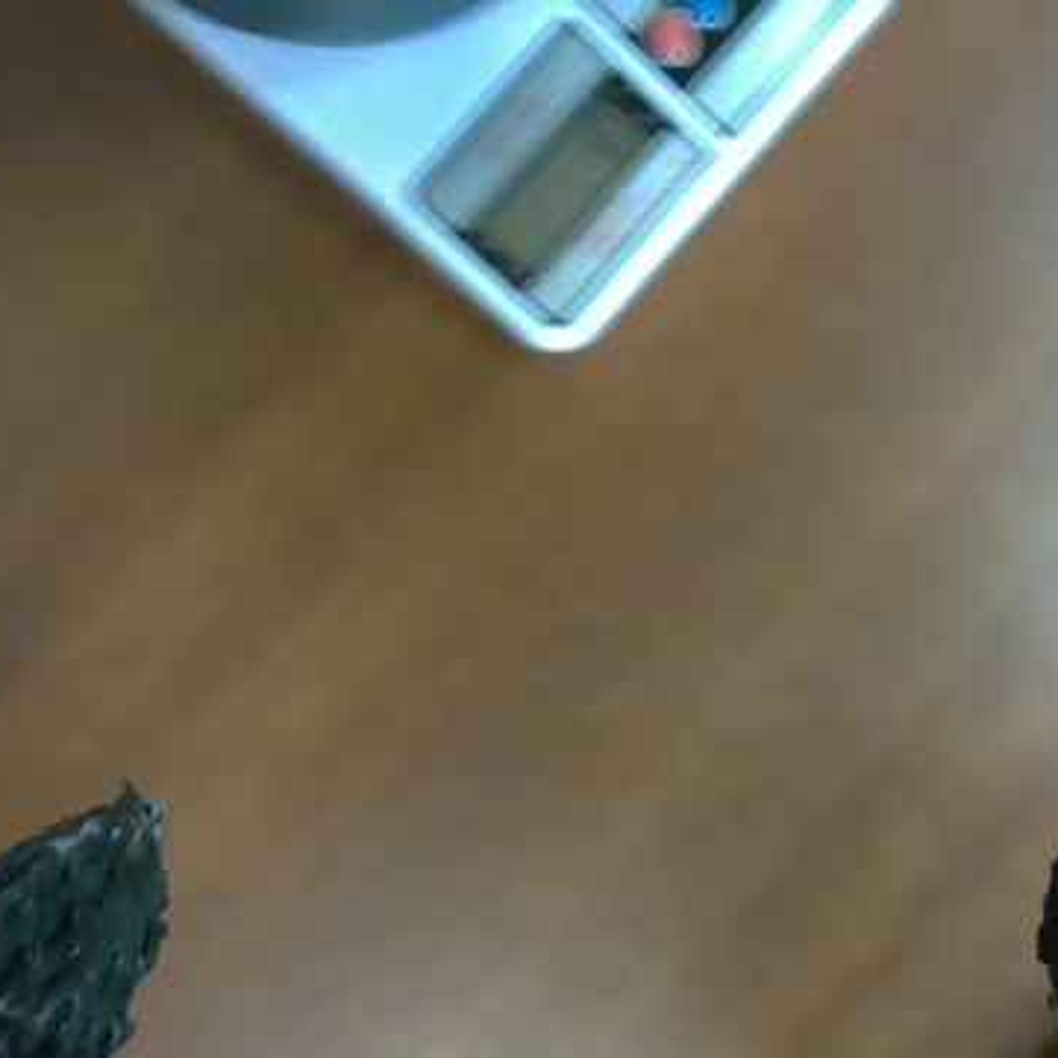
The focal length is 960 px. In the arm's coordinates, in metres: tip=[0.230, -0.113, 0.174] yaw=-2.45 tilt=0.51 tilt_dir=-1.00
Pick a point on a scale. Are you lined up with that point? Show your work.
Scale: pixel (545, 133)
Spot straight below the gripper: (575, 673)
Error right in the picture ≈ -0.011 m
Error up in the picture ≈ 0.152 m
Picture right, in the arm's axes = (cos(yaw), sin(yaw)) = (cos(-2.45), sin(-2.45)) = (-0.770, -0.638)
Picture up, in the arm's axes = (-sin(yaw), cos(yaw)) = (0.638, -0.770)
Move = error right * picture right + error up * picture up = -0.011 * (-0.770, -0.638) + 0.152 * (0.638, -0.770) = (0.105, -0.110) m
New position = tip + move = (0.230, -0.113) + (0.105, -0.110) = (0.335, -0.223) m
Distance to move = sqrt(0.105^2 + (-0.110)^2) = 0.152 m
Lined up (within 0.02 m)? 0.152 >= 0.02, so no
